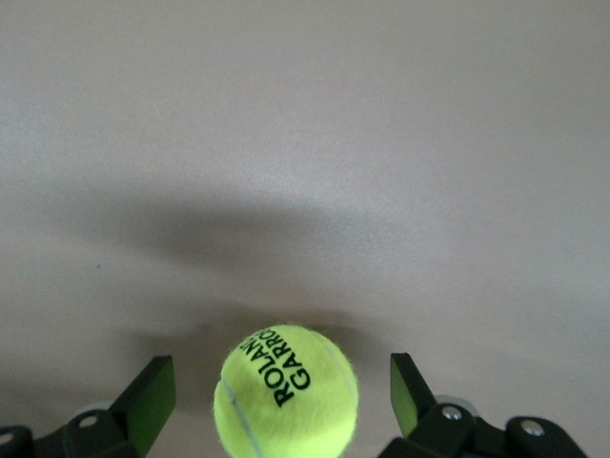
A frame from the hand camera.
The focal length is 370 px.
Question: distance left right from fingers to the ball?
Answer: 0.3 cm to the right

